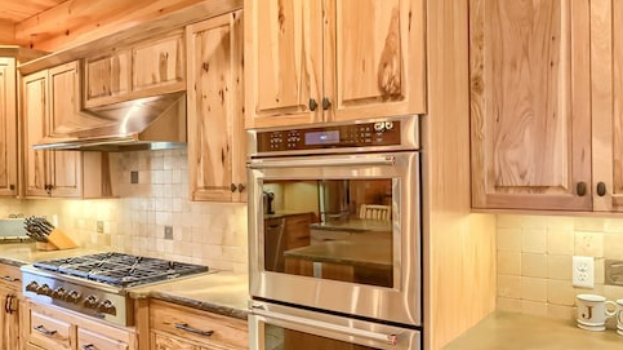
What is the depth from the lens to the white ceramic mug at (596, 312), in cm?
181.7
